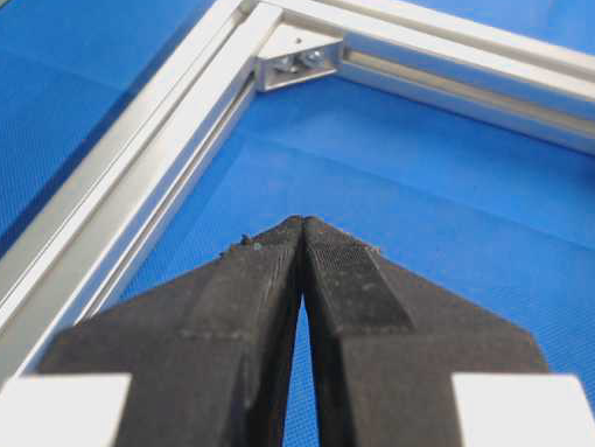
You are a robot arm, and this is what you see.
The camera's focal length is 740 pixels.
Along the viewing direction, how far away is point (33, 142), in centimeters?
about 28.0 centimeters

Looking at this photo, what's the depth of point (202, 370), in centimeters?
about 6.9 centimeters

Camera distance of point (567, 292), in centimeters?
about 25.4 centimeters

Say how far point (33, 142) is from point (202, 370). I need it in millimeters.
about 235 millimeters

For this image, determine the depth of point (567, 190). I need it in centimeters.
about 28.3 centimeters

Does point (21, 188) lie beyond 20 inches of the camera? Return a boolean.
false

